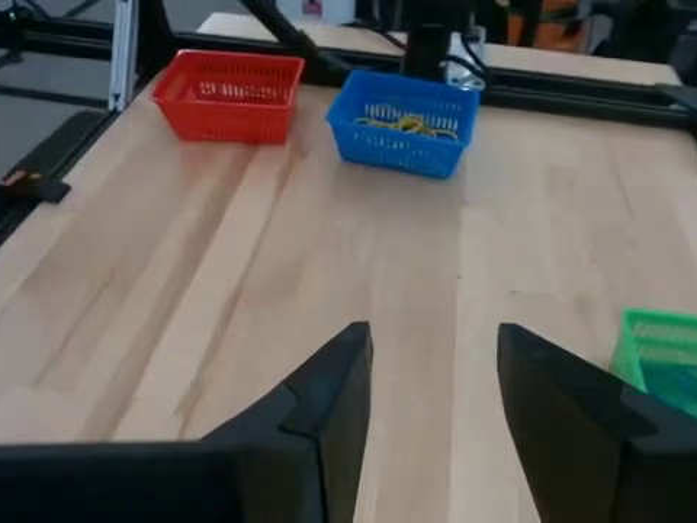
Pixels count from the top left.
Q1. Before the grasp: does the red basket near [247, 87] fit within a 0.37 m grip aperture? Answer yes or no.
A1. yes

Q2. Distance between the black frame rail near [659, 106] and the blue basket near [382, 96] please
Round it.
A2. around 0.37 m

